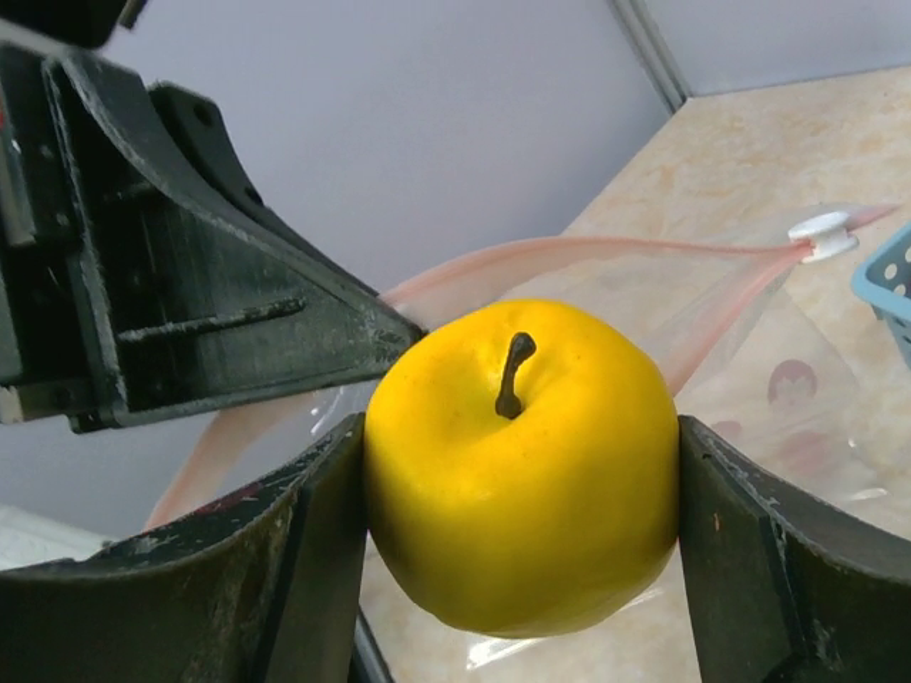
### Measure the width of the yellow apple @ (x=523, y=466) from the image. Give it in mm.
roughly 63 mm

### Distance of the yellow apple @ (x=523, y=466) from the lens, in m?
0.113 m or so.

